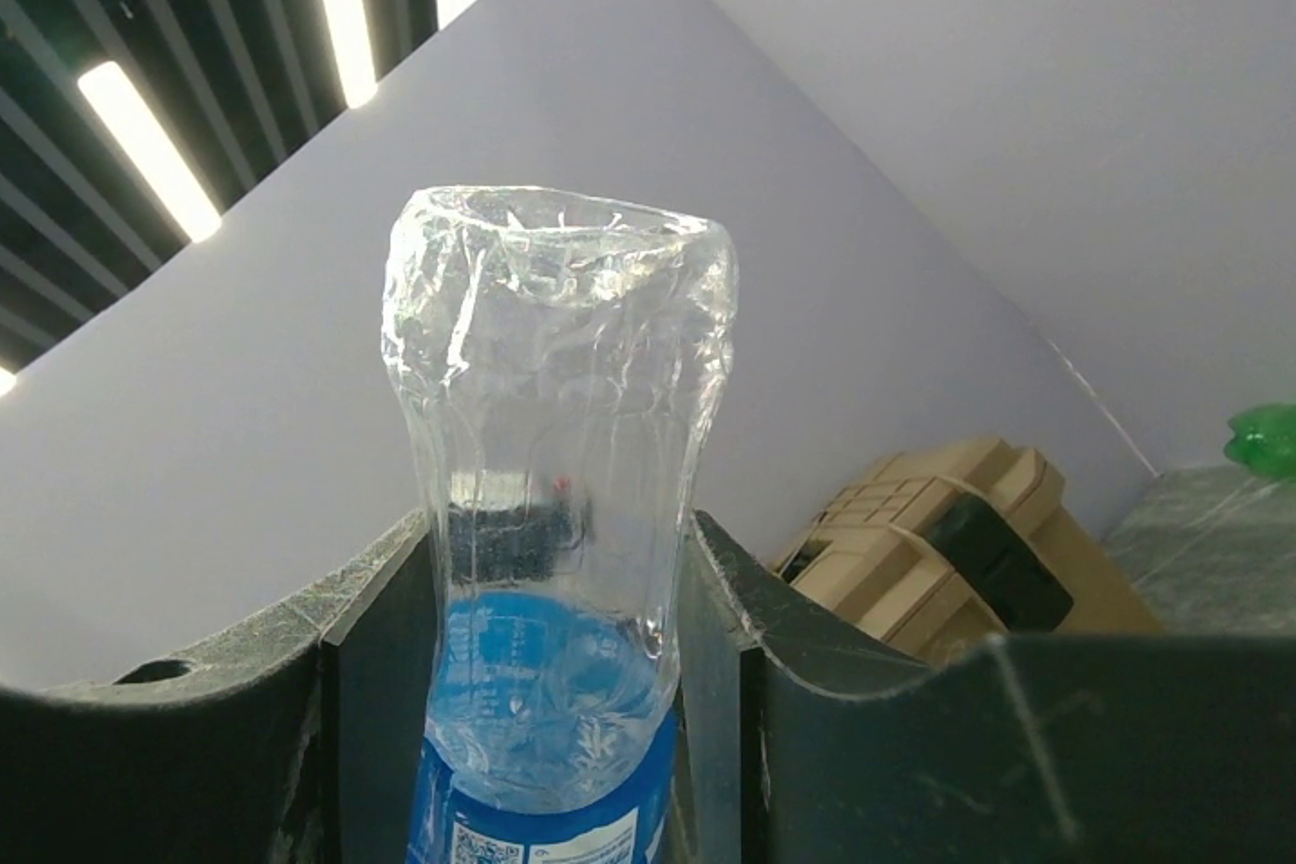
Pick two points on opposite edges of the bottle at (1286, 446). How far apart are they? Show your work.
True size ≈ 6.1 cm
Endpoints: (1284, 406), (1289, 480)
Size in pixels = √((1289 − 1284)² + (480 − 406)²) = 74 px
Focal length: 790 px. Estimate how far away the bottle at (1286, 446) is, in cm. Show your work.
Distance from the camera = focal length × true size / size in pixels = 790 × 6.1 / 74 = 65.1 cm
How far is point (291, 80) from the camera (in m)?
2.970
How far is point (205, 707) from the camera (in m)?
0.055
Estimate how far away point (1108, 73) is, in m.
0.581
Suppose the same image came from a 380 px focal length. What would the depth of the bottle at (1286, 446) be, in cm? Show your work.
Distance from the camera = focal length × true size / size in pixels = 380 × 6.1 / 74 = 31.3 cm
